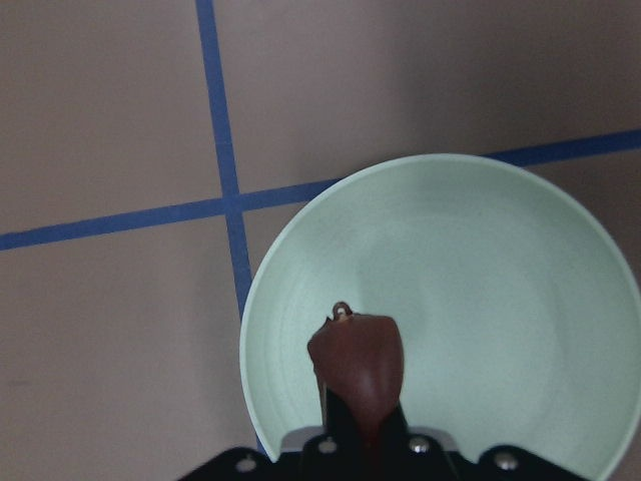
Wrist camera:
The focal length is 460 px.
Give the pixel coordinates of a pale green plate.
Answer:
(481, 281)
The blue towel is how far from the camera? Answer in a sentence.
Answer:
I can't tell, because I don't see any blue towel.
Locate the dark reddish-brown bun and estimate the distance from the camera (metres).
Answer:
(359, 365), 0.135 m
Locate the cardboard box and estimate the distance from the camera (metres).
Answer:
This photo doesn't show any cardboard box.
